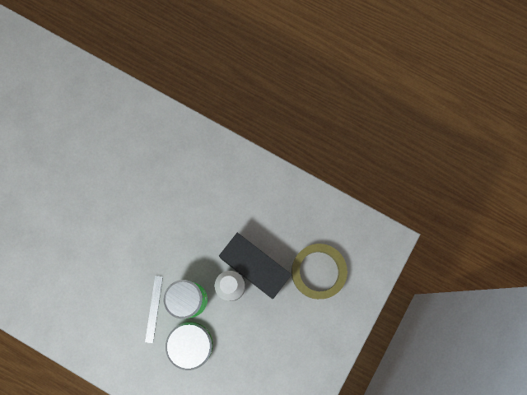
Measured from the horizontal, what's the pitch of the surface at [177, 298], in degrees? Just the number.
0
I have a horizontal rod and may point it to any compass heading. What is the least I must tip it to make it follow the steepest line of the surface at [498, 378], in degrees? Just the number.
90
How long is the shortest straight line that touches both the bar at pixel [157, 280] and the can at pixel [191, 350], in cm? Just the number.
3
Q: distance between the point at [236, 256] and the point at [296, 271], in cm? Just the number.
13
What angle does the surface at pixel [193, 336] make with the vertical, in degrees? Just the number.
90
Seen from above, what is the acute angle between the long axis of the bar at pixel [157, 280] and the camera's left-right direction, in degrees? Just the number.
83
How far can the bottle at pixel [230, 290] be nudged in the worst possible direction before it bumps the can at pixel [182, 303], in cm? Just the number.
2
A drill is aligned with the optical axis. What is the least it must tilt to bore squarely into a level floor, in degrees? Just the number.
11
